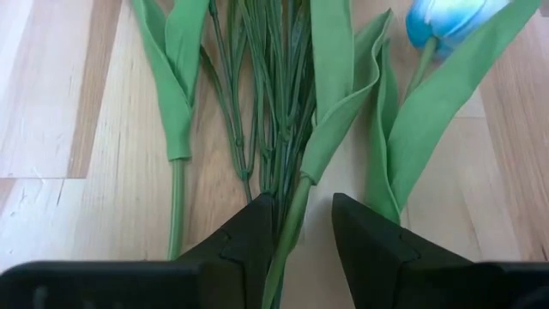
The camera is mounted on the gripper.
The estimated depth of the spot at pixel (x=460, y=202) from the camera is 116 millimeters.
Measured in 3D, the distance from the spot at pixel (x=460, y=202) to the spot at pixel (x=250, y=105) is 99 millimeters.
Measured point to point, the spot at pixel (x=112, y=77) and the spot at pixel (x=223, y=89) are 52 millimeters apart.
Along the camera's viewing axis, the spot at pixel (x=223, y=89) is 126 millimeters out.
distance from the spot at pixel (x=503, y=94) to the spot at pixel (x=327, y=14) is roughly 94 millimeters
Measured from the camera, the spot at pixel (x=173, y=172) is 112 millimeters away.
